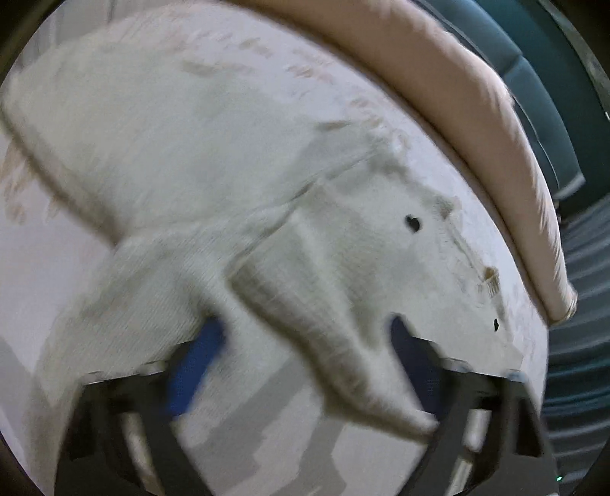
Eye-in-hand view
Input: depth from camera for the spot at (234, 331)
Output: 5 inches.
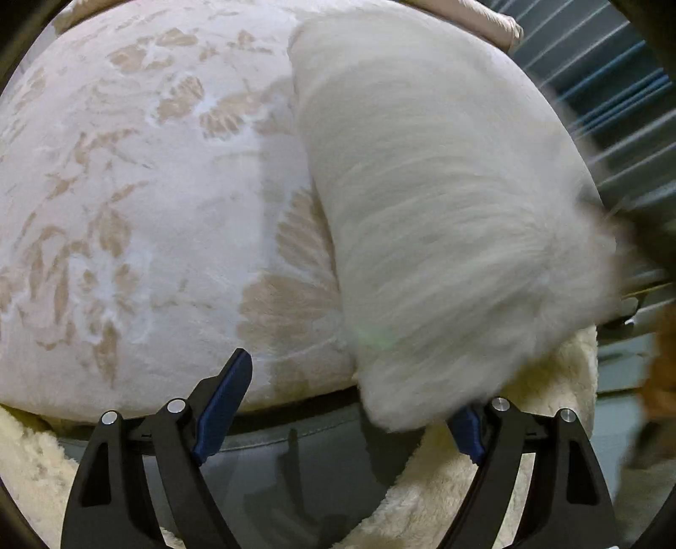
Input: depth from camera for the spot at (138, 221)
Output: 5 inches.
